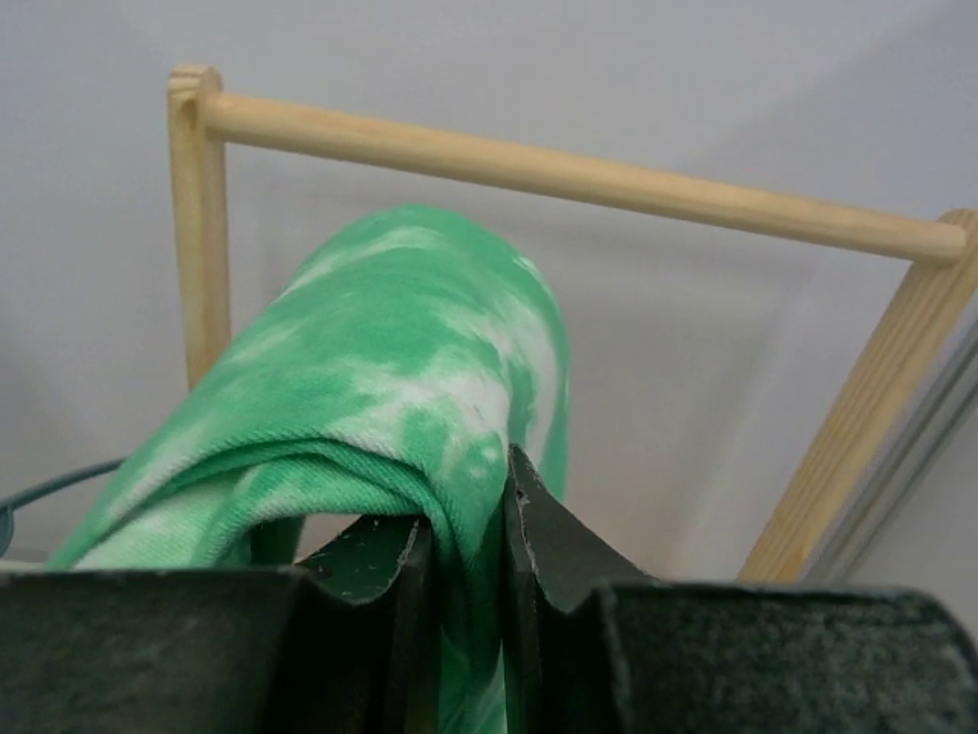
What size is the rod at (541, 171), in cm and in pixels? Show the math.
Actual size ≈ 50.2 cm
Endpoints: (202, 112), (965, 245)
Size in pixels = √((965 − 202)² + (245 − 112)²) = 775 px
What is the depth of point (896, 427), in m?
0.68
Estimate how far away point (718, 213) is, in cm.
38.7
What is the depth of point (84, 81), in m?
0.47
